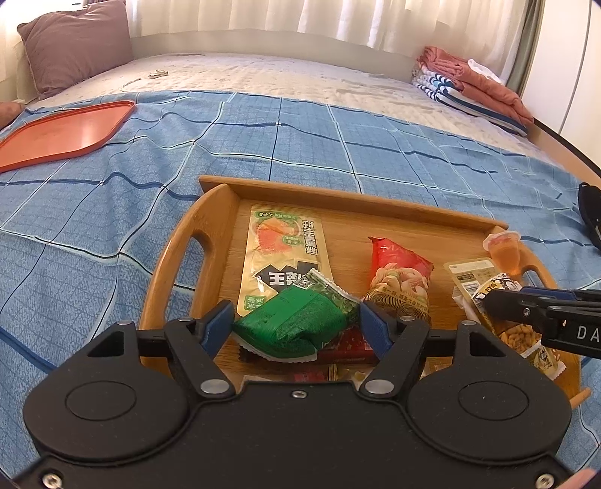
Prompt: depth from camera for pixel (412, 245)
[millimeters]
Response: 254 mm

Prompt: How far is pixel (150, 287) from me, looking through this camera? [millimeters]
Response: 140 mm

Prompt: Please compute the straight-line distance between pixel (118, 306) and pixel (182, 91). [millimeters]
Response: 559 mm

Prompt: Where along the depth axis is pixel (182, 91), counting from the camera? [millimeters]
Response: 541 mm

